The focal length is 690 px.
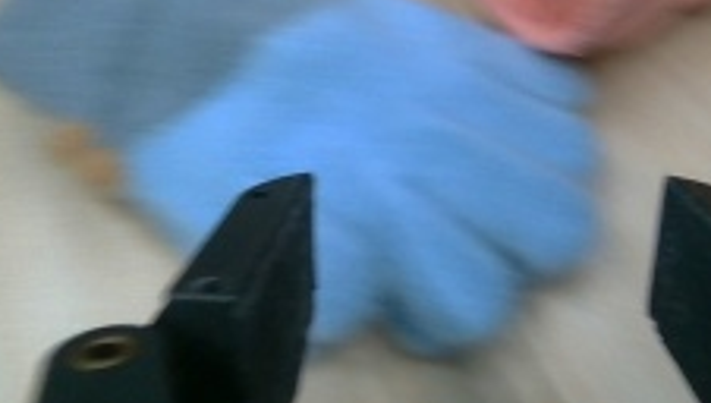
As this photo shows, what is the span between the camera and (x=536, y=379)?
13.6cm

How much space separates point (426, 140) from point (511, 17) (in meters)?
0.04

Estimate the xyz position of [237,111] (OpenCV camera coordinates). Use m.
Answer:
(-0.025, -0.019, 0.150)

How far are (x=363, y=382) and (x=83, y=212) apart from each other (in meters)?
0.08

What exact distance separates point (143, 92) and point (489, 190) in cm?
7.8

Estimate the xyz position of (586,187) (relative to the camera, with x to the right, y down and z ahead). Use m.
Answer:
(0.052, -0.003, 0.148)

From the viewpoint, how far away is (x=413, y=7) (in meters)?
0.15

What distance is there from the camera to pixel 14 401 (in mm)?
147

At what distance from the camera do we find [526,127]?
5.73 inches

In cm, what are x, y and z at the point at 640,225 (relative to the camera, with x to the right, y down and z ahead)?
(6.3, 0.5, 14.7)

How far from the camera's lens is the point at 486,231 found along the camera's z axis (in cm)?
13.8

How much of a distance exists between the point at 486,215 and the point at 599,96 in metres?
0.05

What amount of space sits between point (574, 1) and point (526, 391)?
0.276ft

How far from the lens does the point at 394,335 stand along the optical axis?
0.465 ft

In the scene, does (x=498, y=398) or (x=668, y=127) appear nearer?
(x=498, y=398)

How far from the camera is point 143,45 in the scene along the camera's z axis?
0.504 ft

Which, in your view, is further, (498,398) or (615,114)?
(615,114)

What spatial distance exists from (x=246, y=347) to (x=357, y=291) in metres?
0.07

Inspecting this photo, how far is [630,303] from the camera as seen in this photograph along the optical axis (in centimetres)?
14.0

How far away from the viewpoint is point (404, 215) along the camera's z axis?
138 mm
